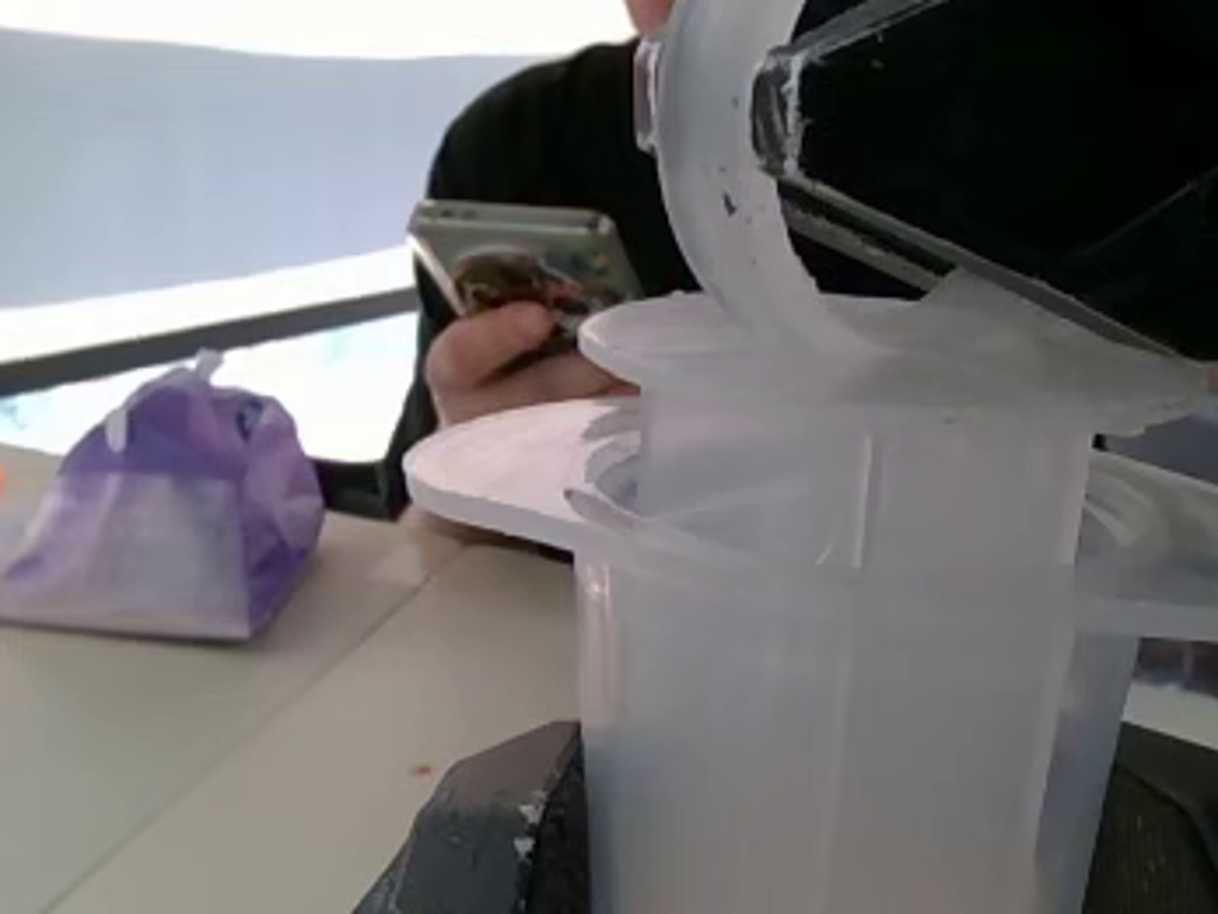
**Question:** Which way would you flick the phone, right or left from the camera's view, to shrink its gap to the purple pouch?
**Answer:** Left

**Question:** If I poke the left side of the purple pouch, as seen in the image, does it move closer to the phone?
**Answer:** Yes

